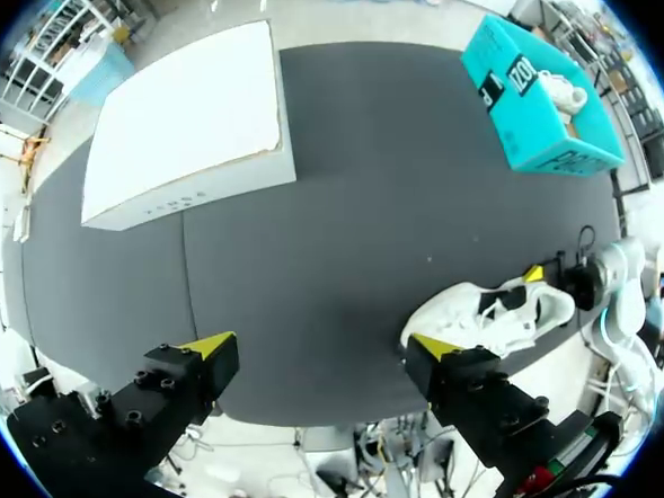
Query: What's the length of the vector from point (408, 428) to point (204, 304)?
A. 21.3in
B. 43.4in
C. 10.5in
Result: B.
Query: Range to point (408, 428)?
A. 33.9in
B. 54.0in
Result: A.
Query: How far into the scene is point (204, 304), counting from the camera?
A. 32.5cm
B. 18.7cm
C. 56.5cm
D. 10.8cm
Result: A.
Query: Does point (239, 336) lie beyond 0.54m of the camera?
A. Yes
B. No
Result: B.
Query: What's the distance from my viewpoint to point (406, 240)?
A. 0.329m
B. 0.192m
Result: A.
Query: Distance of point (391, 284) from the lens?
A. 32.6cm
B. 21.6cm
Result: A.
